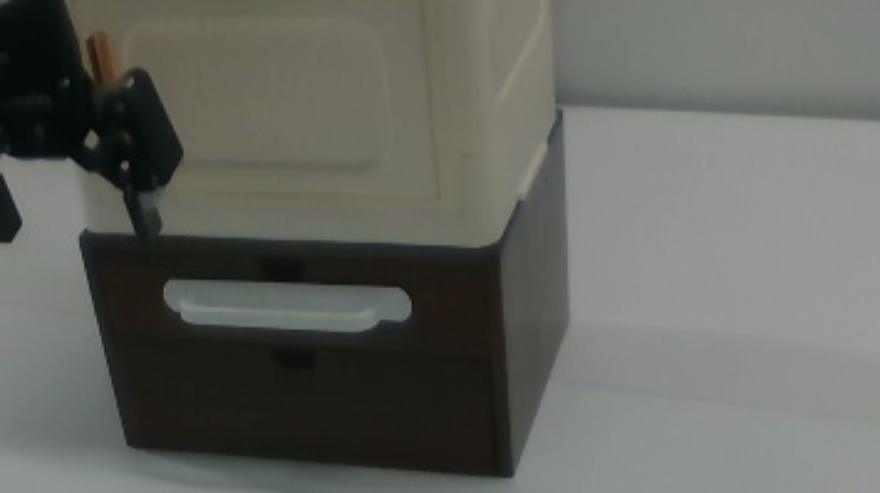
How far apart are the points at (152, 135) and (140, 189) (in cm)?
3.7
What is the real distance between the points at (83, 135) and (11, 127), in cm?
4.0
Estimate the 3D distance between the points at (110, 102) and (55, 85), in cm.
3.0
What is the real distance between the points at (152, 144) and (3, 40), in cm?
9.6
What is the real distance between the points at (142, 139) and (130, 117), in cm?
1.5
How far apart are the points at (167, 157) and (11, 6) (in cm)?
11.8
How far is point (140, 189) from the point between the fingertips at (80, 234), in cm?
6.9
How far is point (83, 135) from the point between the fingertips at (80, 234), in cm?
8.2
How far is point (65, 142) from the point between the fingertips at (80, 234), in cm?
8.2
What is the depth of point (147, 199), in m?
0.84
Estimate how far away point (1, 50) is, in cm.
75.9
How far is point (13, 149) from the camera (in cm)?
83.5
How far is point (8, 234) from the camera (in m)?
0.89
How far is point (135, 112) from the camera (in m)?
0.79
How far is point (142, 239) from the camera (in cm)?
85.9
